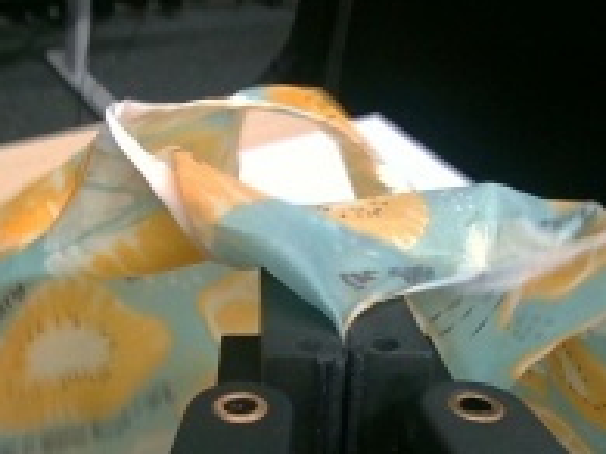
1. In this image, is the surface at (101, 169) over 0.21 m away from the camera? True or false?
False.
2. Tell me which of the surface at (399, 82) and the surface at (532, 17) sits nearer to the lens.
The surface at (532, 17).
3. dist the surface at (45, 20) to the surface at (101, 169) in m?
2.231 m.
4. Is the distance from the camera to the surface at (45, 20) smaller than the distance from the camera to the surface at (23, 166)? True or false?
False.
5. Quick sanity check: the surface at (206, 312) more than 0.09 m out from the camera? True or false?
True.
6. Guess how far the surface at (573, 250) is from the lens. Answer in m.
0.128 m.
